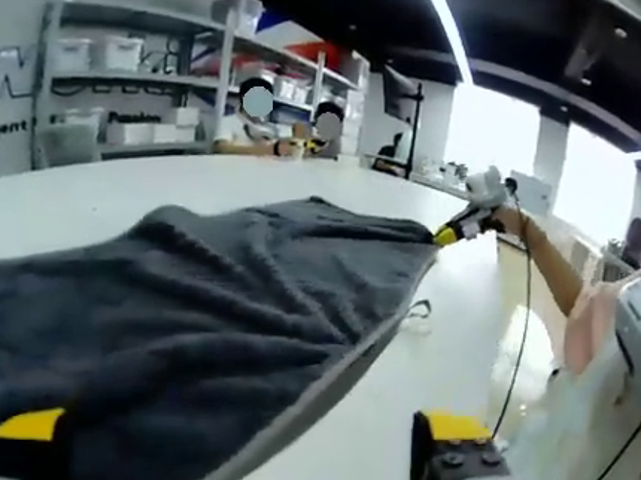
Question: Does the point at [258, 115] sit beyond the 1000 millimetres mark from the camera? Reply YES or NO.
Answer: YES

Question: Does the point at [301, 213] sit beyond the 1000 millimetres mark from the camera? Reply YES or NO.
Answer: NO

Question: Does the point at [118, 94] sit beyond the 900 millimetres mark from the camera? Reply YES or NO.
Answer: YES

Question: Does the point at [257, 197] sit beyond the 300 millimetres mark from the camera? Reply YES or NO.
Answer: YES

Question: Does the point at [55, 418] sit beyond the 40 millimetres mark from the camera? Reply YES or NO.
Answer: YES

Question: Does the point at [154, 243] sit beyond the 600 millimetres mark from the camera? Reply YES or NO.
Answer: NO

